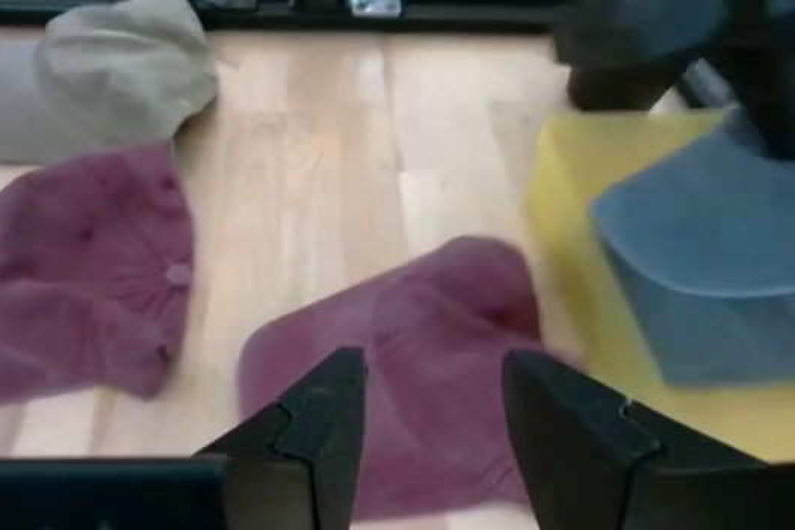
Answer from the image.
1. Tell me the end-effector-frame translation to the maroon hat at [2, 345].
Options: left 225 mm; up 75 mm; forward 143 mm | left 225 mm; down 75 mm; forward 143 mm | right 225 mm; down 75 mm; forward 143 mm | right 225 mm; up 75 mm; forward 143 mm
left 225 mm; down 75 mm; forward 143 mm
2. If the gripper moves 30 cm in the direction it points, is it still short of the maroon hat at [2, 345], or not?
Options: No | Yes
No
